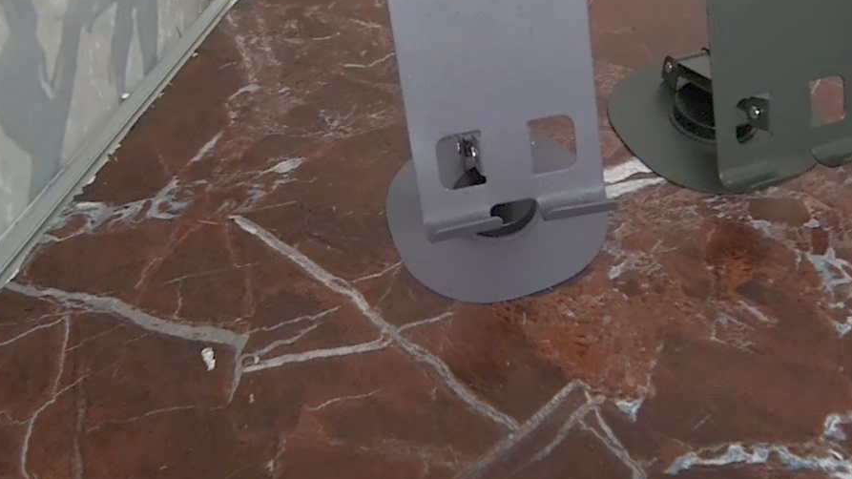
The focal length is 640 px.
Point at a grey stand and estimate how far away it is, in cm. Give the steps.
Pixel: (498, 200)
Edges: (406, 122), (595, 100)
Apparent size = sqrt((595 - 406)^2 + (122 - 100)^2) = 190 px
Real size: about 5.8 cm
Distance = focal length * real size / apparent size = 640 * 5.8 / 190 = 19.5 cm
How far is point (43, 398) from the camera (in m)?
0.21
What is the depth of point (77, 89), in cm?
38.1
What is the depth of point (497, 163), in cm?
19.7
